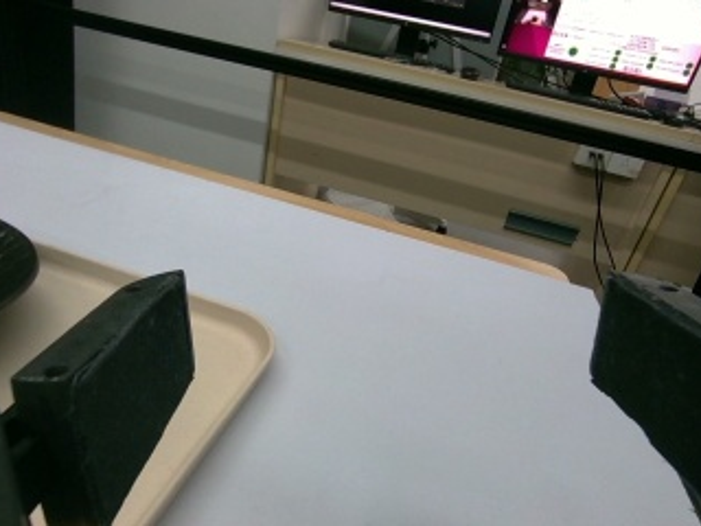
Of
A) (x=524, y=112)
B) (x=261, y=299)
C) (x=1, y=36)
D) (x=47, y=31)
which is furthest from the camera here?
(x=47, y=31)

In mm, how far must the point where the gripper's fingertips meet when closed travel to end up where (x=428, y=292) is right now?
261

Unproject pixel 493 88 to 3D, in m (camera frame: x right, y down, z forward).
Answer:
(0.390, -0.474, 1.290)

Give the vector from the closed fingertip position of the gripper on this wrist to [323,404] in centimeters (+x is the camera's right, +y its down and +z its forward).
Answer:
(-2.3, 6.4, 12.7)

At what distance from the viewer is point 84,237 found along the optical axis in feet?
1.128

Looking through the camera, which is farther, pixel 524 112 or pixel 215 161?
pixel 215 161

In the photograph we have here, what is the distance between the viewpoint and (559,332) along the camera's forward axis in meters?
0.351

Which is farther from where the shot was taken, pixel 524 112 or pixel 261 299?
pixel 524 112

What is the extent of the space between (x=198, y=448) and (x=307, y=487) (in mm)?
47

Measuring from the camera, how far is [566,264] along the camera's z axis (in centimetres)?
142.8

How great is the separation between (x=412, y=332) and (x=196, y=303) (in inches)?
5.44

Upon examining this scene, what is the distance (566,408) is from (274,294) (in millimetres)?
193

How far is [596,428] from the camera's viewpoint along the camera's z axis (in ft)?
0.855

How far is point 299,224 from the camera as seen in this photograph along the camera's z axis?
44.1 cm

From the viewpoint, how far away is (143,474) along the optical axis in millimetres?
184

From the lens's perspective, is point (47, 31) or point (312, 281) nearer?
point (312, 281)

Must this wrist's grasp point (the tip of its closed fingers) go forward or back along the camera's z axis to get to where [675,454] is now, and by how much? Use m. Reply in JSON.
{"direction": "back", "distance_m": 0.034}

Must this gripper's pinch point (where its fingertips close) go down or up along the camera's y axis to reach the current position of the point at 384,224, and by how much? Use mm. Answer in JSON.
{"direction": "up", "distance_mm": 50}

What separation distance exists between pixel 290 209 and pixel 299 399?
0.263m

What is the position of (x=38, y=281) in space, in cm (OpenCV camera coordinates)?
(-18.5, 1.1, 28.0)

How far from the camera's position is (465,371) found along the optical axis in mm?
286

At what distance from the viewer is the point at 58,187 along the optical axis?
1.367 feet

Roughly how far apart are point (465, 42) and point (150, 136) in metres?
1.137

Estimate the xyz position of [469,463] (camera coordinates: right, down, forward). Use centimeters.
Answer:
(5.6, 9.4, 22.2)

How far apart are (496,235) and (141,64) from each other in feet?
4.062

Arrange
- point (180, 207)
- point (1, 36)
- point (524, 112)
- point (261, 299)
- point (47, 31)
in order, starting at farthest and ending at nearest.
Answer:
point (47, 31)
point (1, 36)
point (524, 112)
point (180, 207)
point (261, 299)

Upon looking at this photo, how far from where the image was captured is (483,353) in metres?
0.306
